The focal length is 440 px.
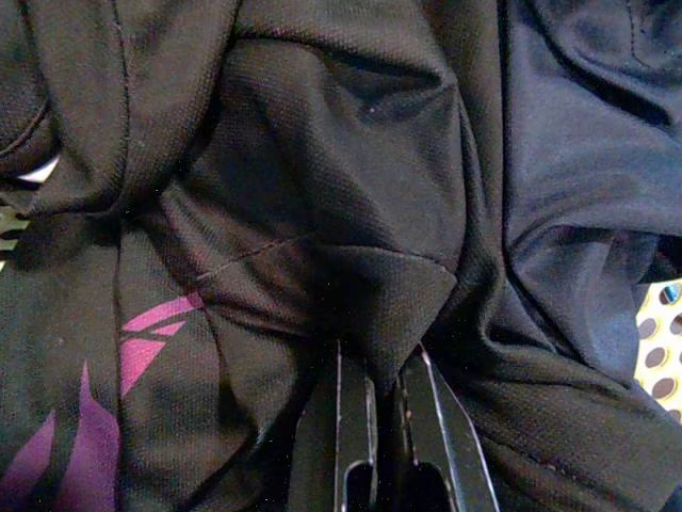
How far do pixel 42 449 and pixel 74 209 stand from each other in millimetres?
46

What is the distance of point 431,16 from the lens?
0.088m

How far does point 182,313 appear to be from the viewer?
9.9 centimetres

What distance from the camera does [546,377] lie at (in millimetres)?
87

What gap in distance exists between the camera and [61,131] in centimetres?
8.3

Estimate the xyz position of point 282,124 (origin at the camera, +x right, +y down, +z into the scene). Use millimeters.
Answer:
(-11, -23, 77)

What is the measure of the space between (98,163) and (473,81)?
7.7 centimetres

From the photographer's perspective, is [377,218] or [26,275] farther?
[26,275]

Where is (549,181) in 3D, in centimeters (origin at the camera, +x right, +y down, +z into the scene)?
(4.7, -1.7, 10.0)

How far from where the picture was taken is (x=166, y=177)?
3.67 inches

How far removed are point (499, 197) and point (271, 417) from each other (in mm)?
67

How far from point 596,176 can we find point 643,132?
0.050ft

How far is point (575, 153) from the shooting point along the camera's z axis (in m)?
0.101

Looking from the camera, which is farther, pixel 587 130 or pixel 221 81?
pixel 587 130

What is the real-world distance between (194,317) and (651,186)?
0.108m

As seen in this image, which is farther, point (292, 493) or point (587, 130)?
point (587, 130)

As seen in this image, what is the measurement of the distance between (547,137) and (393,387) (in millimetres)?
67

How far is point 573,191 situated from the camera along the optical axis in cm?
10.1

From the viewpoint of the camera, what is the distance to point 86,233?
104mm

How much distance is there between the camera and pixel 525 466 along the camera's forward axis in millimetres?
88

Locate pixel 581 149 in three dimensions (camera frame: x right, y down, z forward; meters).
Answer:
(0.056, -0.025, 0.102)
